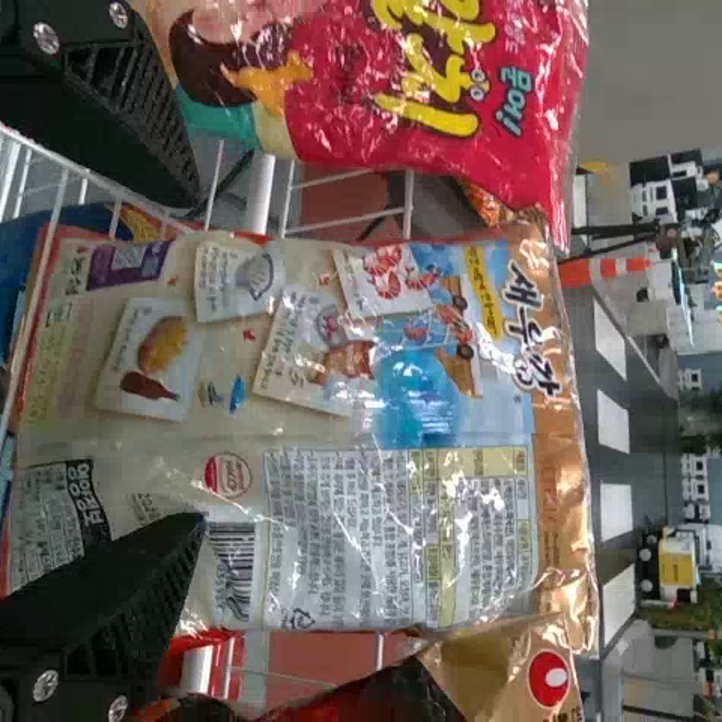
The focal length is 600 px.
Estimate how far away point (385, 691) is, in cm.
17.9
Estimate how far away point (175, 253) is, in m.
0.207
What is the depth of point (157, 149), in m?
0.143
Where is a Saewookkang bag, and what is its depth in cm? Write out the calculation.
Position in the image: (363, 409)
Opposite edges: (21, 413), (580, 437)
Apparent size = √((580 - 21)² + (437 - 413)²) = 560 px
Real size ≈ 19.0 cm
Distance = focal length × real size / apparent size = 600 × 19.0 / 560 = 20.4 cm
